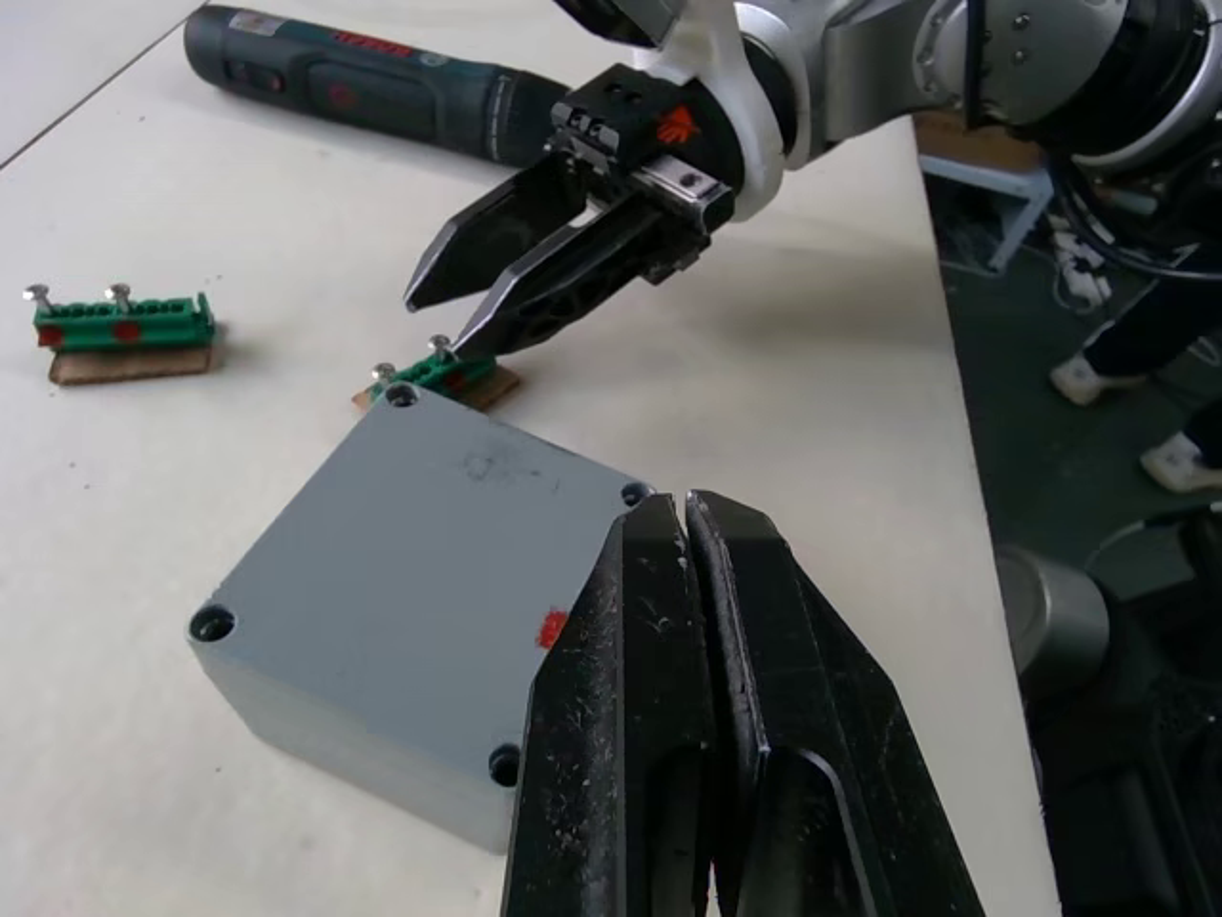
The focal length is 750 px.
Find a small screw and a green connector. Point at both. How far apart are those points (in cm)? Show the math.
Small screw: pixel (117, 295), depth ≈ 22.7 cm
Green connector: pixel (155, 323), depth ≈ 23.5 cm
Offset across the image ≈ 1.0 cm
Depth offset = 23.5 - 22.7 = 0.8 cm
Distance = sqrt(offset across the image^2 + depth offset^2) = sqrt(1.0^2 + 0.8^2) = 1.3 cm
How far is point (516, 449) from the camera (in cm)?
17.7
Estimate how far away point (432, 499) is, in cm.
16.4
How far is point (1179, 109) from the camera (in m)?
0.246
